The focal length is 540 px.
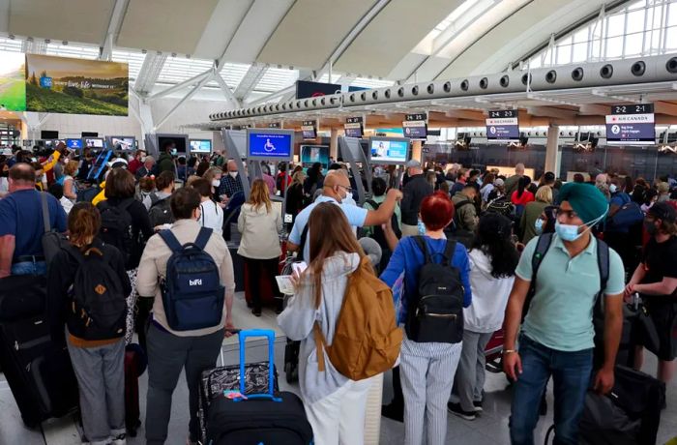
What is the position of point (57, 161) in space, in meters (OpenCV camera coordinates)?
(-4.95, -1.08, 9.52)

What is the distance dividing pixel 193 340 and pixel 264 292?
296 centimetres

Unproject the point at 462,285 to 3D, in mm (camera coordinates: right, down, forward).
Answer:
(622, 317, 2701)

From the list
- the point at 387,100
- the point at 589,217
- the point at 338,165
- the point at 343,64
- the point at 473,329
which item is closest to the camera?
the point at 589,217

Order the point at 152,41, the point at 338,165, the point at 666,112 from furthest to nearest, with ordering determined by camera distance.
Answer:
the point at 152,41 → the point at 666,112 → the point at 338,165

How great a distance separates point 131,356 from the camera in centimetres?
324

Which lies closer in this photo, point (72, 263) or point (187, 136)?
point (72, 263)

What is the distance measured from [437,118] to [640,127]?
785 centimetres

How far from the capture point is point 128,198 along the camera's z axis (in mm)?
3832

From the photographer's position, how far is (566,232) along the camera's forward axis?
2332 mm

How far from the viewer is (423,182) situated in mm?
6562

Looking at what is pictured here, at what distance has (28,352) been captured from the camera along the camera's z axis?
119 inches

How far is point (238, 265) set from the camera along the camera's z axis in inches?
249

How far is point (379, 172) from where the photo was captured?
52.5 feet

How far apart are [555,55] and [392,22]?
37.0 ft

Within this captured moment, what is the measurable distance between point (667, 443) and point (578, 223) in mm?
1147

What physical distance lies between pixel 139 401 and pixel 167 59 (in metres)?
29.2

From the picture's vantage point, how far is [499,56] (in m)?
33.8

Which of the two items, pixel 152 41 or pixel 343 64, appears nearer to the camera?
pixel 152 41

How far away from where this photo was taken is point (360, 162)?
9.98m

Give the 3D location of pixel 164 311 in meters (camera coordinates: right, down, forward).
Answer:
(-0.85, 0.43, 2.65)

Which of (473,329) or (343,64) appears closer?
(473,329)

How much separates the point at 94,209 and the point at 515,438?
2.43 metres
